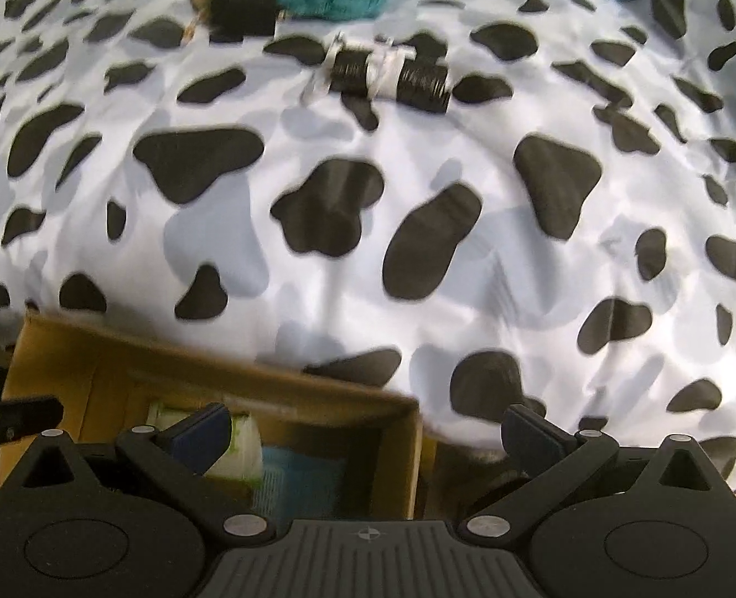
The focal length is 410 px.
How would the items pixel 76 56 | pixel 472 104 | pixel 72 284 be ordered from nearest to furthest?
pixel 72 284
pixel 472 104
pixel 76 56

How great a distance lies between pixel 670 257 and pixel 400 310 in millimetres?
205

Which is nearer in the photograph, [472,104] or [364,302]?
[364,302]

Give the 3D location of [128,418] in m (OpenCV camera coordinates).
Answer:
(-0.218, 0.108, 0.322)

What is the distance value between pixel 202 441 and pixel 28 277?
0.921 ft

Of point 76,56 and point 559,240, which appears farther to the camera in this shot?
point 76,56

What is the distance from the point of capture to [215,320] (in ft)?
0.810

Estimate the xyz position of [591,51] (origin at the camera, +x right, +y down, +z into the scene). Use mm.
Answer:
(235, -262, 333)

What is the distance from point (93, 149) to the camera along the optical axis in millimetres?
269

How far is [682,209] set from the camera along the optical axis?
0.828ft

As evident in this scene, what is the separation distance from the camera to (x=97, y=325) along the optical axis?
0.826 feet

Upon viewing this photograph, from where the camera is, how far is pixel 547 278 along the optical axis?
233mm

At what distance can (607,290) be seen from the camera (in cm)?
23.1

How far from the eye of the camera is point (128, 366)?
0.796ft

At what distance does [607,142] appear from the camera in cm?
27.0

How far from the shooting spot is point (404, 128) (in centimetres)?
28.1

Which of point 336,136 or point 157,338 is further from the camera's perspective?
point 336,136

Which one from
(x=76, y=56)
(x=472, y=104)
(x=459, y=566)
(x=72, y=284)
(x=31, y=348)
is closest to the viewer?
(x=459, y=566)

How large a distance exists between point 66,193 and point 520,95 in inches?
14.32

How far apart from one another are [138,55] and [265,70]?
16.3 centimetres

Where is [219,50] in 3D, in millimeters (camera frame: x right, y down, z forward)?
(-143, -241, 330)

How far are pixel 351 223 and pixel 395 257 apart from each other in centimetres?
3.5

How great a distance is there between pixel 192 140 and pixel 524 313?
0.262 m
